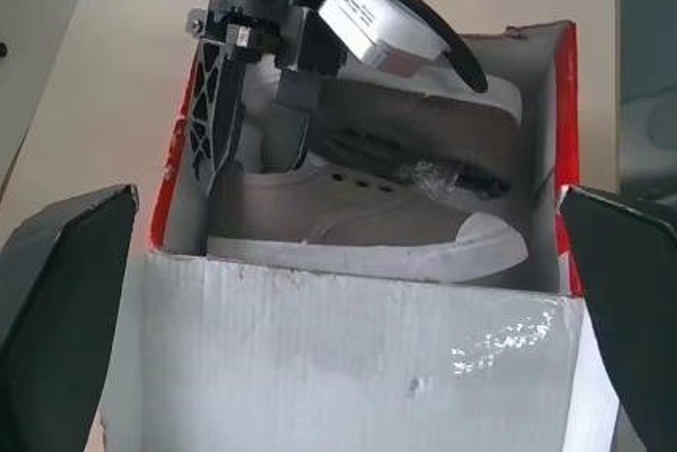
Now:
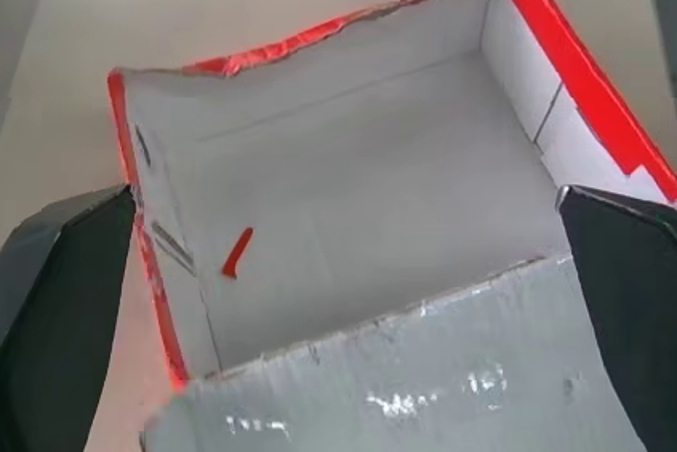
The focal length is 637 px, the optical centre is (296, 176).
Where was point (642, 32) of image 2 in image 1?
[600, 57]
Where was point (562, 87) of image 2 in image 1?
moved
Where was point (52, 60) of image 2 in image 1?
[89, 39]
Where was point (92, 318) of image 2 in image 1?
on the gripper
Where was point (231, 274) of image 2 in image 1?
moved
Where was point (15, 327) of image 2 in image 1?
on the gripper
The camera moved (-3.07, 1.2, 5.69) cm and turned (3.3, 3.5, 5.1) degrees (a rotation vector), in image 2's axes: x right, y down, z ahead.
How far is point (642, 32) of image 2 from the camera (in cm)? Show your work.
In image 1: (600, 57)
Lens distortion: small
Without the rotation = (600, 57) rotated by (-3.3, -3.5, -5.1) degrees = (541, 73)
Parallax in x = 541 − 642 = -101 px
Pixels from centre = 541 − 296 = 245 px
Depth = (focal length × move right − pixels from centre × move ahead) ÷ parallax = (637 × (-3.07) − 245 × 5.69) ÷ (-101) = (-1955.59 − 1394.05) ÷ (-101) = -3349.64 ÷ (-101) = 33.2 cm
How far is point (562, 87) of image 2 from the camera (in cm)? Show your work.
In image 1: it moved, so can't triangulate
Depth by eye ≈ 26.5 cm
